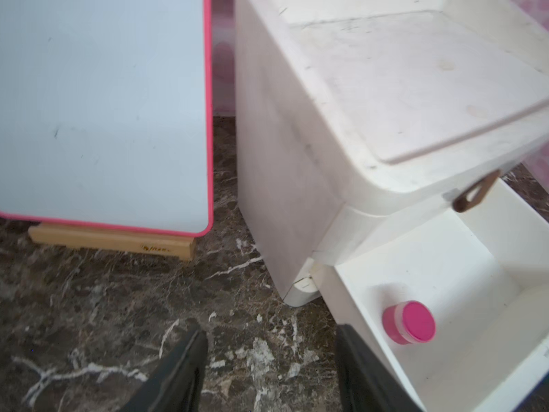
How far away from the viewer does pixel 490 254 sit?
0.290m

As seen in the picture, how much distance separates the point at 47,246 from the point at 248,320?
0.299m

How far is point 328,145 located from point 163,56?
0.172 metres

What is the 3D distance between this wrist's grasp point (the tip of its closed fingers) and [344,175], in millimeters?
80

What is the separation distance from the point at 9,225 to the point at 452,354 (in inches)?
22.94

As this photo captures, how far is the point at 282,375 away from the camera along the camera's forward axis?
0.906ft

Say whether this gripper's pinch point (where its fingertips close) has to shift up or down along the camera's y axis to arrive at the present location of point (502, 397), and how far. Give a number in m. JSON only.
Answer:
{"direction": "down", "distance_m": 0.081}

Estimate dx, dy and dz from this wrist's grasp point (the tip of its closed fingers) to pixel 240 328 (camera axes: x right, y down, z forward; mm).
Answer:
(-43, 97, 201)

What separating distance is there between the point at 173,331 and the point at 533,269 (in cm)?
41.8

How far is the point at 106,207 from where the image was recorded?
27.6 cm

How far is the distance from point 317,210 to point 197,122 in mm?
150

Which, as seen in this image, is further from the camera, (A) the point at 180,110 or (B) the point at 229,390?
(B) the point at 229,390

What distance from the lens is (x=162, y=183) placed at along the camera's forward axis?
0.260 metres

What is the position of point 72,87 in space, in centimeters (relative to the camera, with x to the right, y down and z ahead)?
(-18.8, -10.3, 21.1)

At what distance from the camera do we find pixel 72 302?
0.288 meters

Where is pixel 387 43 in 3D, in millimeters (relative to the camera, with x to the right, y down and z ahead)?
(104, -139, 212)

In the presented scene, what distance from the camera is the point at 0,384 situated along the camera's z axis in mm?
241

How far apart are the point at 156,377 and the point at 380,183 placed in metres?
0.111

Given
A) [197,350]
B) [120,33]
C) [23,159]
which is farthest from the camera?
[23,159]

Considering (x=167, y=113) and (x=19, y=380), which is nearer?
(x=167, y=113)

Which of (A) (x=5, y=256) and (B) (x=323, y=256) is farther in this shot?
(A) (x=5, y=256)

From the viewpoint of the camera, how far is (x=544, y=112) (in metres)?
0.166

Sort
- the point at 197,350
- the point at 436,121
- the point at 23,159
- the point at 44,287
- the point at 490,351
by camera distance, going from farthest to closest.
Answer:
the point at 44,287
the point at 23,159
the point at 490,351
the point at 436,121
the point at 197,350

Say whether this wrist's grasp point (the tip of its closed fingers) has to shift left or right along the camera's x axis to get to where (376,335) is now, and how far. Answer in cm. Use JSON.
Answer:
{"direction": "right", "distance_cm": 7.6}

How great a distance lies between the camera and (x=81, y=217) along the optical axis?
283 millimetres

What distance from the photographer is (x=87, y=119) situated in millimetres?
225

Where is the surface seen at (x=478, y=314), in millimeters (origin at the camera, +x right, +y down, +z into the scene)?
(224, 111, 257)
